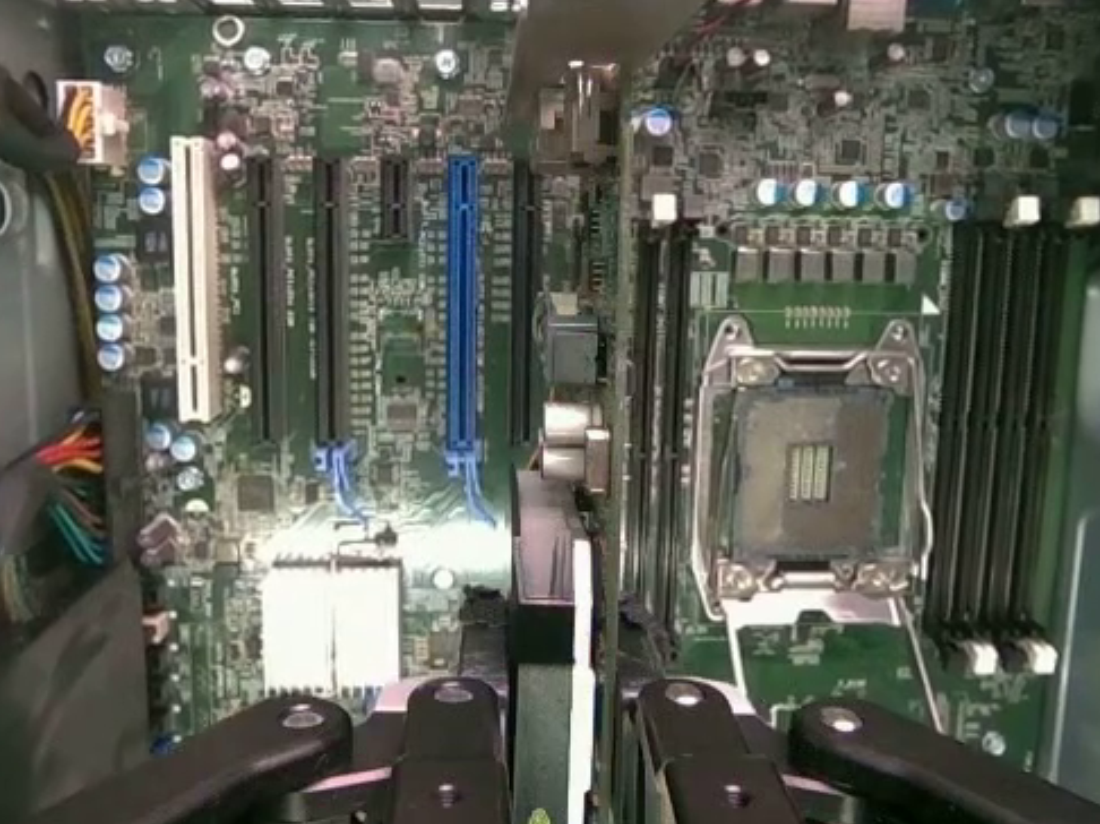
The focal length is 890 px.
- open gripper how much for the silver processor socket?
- The silver processor socket is approximately 7.8 centimeters in width.
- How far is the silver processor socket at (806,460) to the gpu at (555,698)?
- The segment joining the silver processor socket and the gpu has a length of 19.7 centimeters.
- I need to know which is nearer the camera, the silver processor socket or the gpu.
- Weighing the silver processor socket against the gpu for camera distance, the nearer is the gpu.
